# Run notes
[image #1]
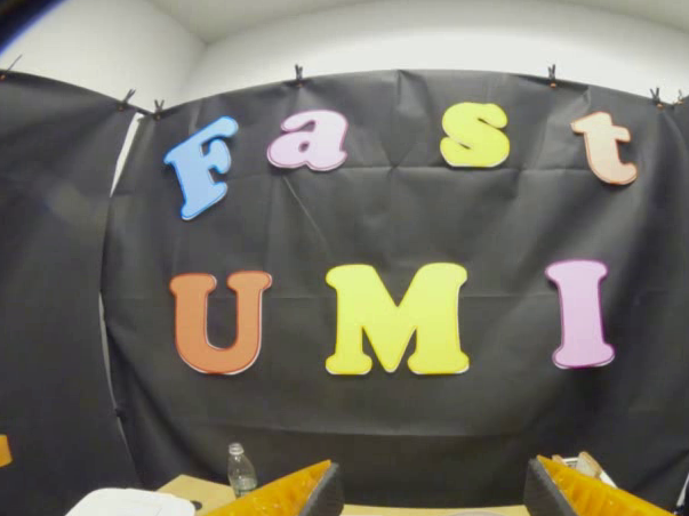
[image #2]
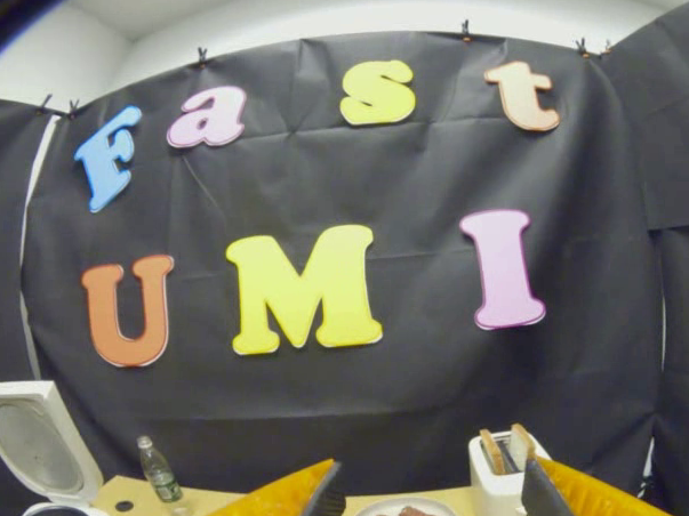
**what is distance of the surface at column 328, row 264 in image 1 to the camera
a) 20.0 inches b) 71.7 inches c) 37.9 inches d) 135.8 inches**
c

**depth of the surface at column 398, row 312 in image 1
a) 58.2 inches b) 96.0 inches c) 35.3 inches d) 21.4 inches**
c

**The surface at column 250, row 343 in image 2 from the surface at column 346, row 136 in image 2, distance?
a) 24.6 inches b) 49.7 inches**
a

